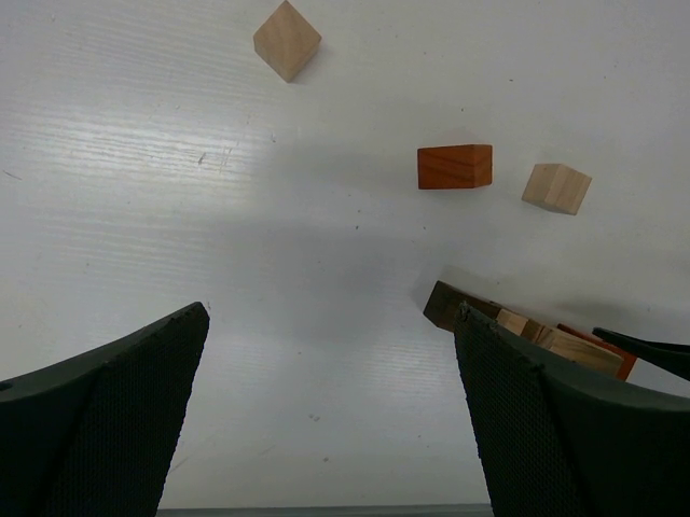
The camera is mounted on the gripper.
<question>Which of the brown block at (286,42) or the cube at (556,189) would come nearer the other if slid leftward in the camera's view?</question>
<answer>the cube</answer>
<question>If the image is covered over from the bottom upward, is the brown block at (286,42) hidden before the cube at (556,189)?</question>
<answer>no</answer>
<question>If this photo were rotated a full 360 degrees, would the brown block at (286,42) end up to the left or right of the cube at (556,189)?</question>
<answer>left</answer>
